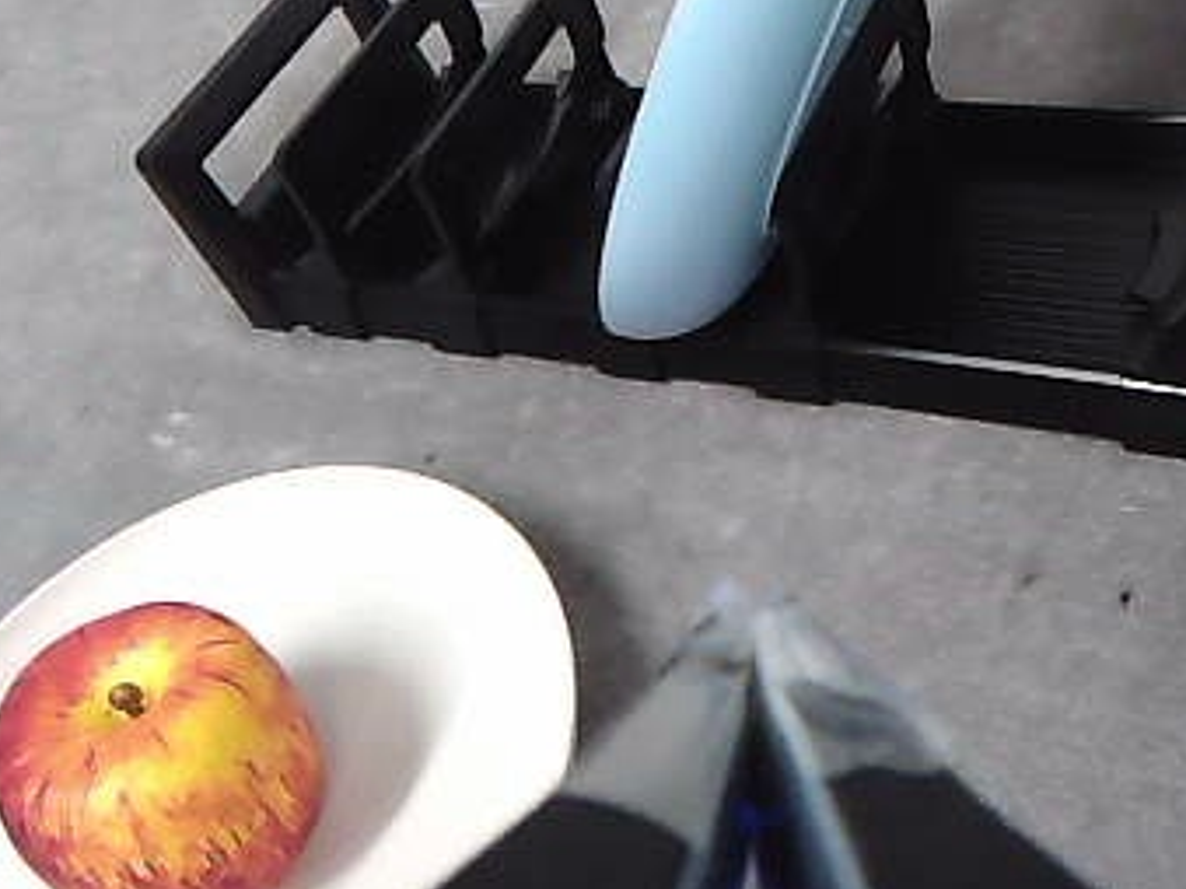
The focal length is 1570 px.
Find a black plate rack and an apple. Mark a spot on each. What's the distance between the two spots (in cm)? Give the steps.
Black plate rack: pixel (1026, 264), depth ~ 46.4 cm
Apple: pixel (155, 761), depth ~ 34.7 cm
Offset across the image ~ 24.1 cm
Depth offset = 46.4 - 34.7 = 11.7 cm
Distance = sqrt(offset across the image**2 + depth offset**2) = sqrt(24.1**2 + 11.7**2) = 26.8 cm
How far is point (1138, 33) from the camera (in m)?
0.528
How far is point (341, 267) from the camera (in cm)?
51.1
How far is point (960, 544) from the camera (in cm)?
41.0
